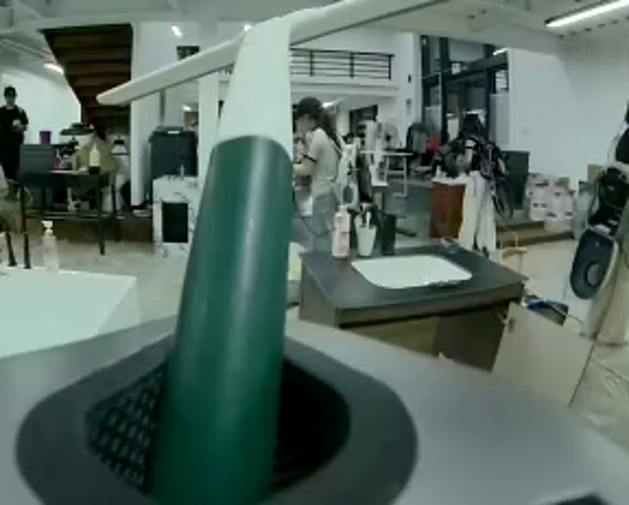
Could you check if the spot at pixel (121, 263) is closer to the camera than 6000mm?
Yes
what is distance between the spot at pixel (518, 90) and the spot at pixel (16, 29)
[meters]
About 7.315m
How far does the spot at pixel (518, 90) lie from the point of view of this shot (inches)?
About 185.5in
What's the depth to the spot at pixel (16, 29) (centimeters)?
About 220.1cm
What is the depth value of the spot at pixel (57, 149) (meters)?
About 3.015m
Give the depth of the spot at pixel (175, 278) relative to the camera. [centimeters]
About 284.3cm
